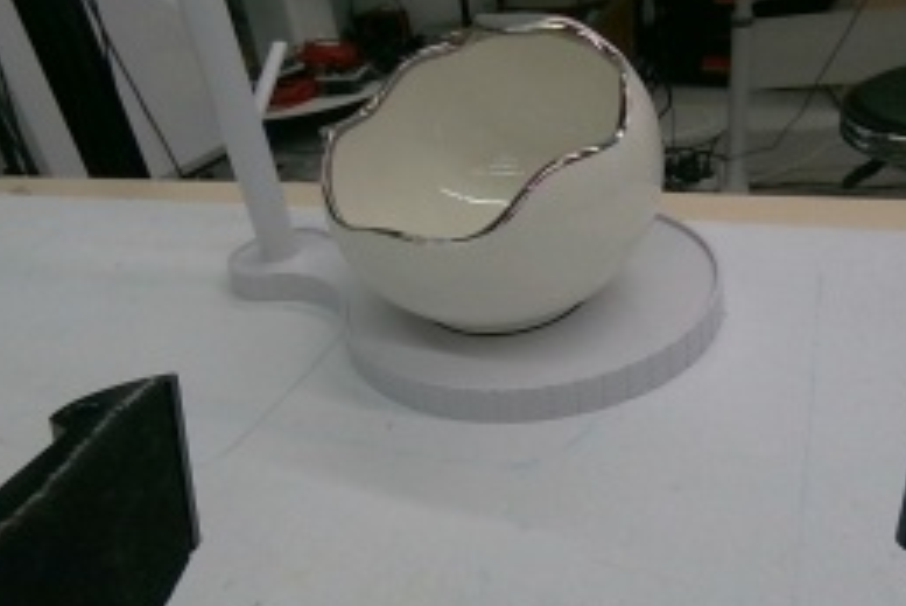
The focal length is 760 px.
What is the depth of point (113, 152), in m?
1.42
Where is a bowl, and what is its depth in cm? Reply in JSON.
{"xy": [494, 162], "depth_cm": 34.7}
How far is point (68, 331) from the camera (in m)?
0.40
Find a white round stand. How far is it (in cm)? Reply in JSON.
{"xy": [571, 366], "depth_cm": 28.8}
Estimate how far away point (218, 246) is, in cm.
46.2
